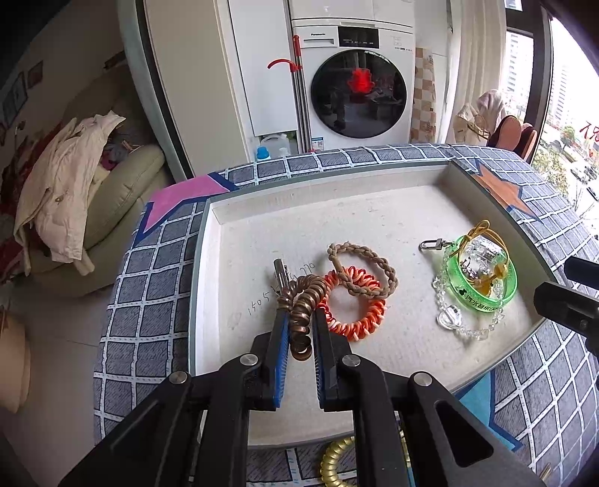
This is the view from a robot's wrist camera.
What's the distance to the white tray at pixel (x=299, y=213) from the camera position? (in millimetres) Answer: 232 millimetres
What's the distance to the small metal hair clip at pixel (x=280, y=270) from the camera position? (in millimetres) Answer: 176 millimetres
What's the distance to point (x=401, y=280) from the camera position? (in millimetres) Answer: 171 millimetres
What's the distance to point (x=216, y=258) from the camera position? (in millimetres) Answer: 204 millimetres
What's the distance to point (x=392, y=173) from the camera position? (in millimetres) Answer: 230 millimetres
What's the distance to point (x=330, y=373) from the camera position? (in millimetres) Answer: 77 millimetres
